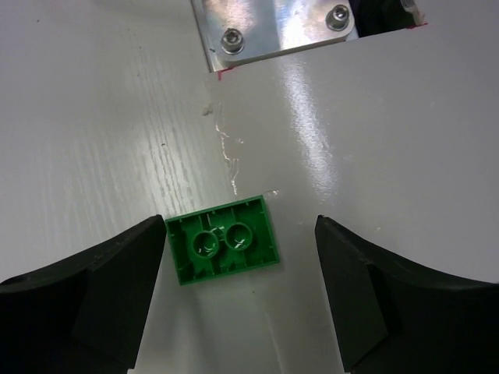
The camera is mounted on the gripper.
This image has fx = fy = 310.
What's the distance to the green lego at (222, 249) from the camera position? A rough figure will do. 15 centimeters.
